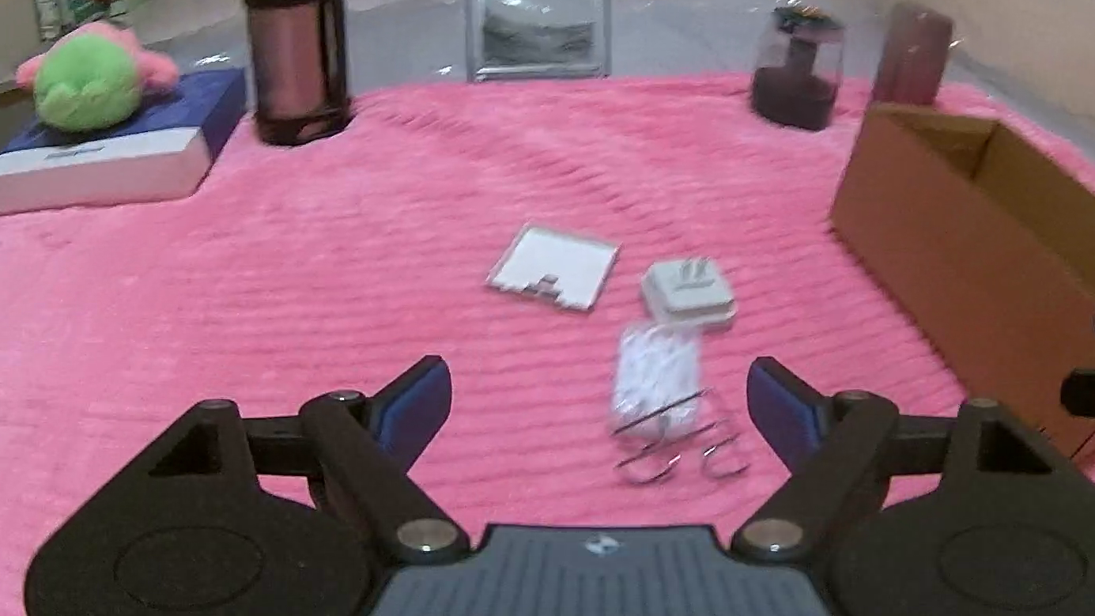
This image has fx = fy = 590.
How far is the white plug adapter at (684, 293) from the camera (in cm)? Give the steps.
Real size: about 6.9 cm
Opposite edges: (642, 298), (731, 288)
Apparent size = sqrt((731 - 642)^2 + (298 - 288)^2) = 90 px
Distance = focal length * real size / apparent size = 590 * 6.9 / 90 = 45.2 cm
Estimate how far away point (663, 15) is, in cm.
126.0
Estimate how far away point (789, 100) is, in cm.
76.3
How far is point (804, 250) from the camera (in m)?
0.533
